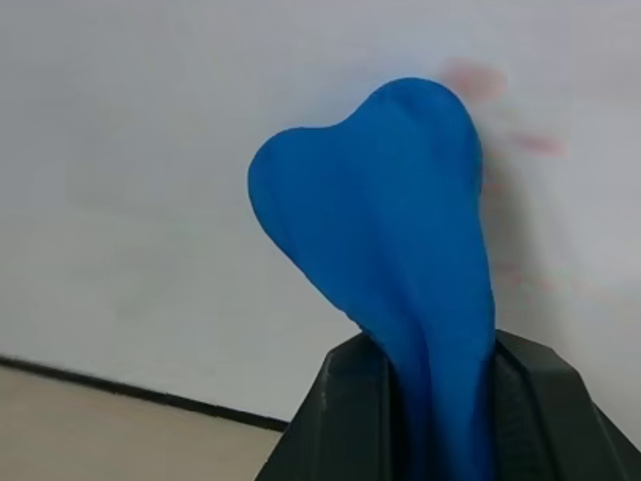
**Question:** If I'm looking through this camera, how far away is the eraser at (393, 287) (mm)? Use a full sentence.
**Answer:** The camera sees the eraser at (393, 287) at a depth of 87 mm.

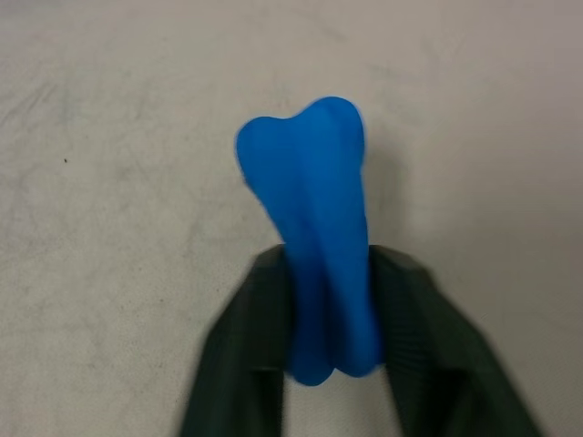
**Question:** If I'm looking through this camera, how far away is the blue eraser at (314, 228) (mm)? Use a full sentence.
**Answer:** The camera sees the blue eraser at (314, 228) at a depth of 87 mm.

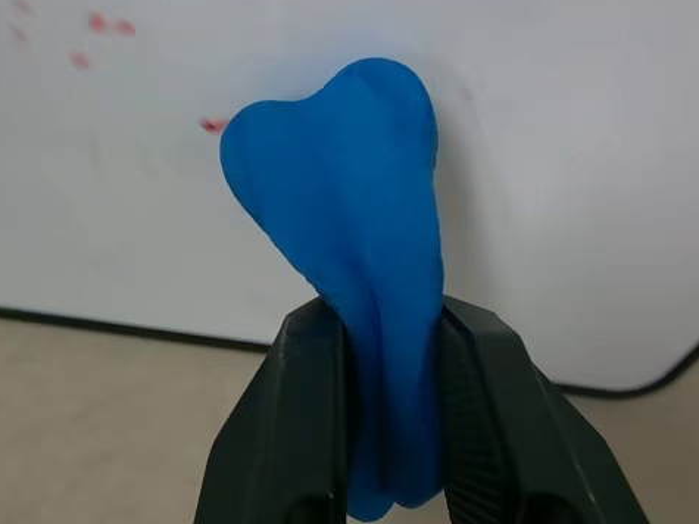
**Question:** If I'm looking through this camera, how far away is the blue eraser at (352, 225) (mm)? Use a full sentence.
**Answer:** The camera sees the blue eraser at (352, 225) at a depth of 87 mm.

